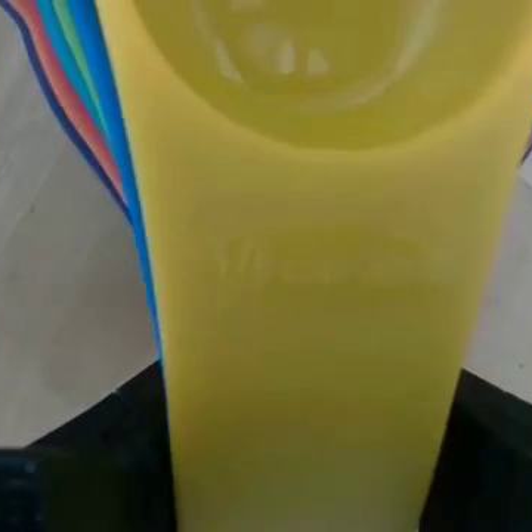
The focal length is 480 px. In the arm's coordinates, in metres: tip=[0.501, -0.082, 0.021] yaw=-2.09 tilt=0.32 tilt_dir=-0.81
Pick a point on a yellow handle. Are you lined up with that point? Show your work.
Yellow handle: pixel (327, 116)
Going straight down, the gripper lands at: (288, 351)
Gap right in the picture ≈ -0.007 m (measured in the arm's xy plane; from this camera angle, the point appears right of the landing spot)
Gap up in the picture ≈ 0.038 m
Picture right, in the arm's axes = (cos(yaw), sin(yaw)) = (cos(-2.09), sin(-2.09)) = (-0.496, -0.868)
Picture up, in the arm's axes = (-sin(yaw), cos(yaw)) = (0.868, -0.496)
Move = gap right × picture right + gap up × picture up = -0.007 × (-0.496, -0.868) + 0.038 × (0.868, -0.496) = (0.036, -0.013) m
Target = tip + move = (0.501, -0.082) + (0.036, -0.013) = (0.537, -0.095) m
Distance to move = √(0.036² + (-0.013)²) = 0.038 m
Lined up (within 0.02 m)? 0.038 ≥ 0.02, so no
